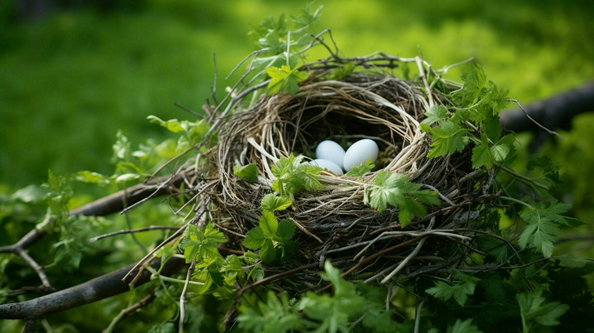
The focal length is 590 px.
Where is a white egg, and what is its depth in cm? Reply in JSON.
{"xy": [327, 166], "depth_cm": 41.1}
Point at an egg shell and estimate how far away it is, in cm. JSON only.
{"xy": [360, 153], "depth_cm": 41.8}
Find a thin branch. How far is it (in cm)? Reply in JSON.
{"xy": [135, 230], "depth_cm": 40.1}
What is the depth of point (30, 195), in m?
0.502
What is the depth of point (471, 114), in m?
0.351
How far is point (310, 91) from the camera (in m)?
0.434
